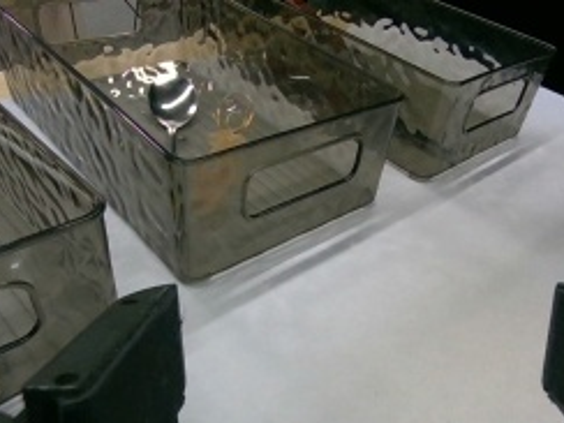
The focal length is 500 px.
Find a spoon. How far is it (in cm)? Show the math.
Location: (174, 95)
Edges: (158, 75), (188, 121)
Span in the image = sqrt((188 - 158)^2 + (121 - 75)^2) = 55 px
True span: about 4.0 cm
Depth = focal length * true span / span in the image = 500 * 4.0 / 55 = 36.4 cm
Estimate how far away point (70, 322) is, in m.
0.204
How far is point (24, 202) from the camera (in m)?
0.263
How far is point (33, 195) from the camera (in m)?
0.245
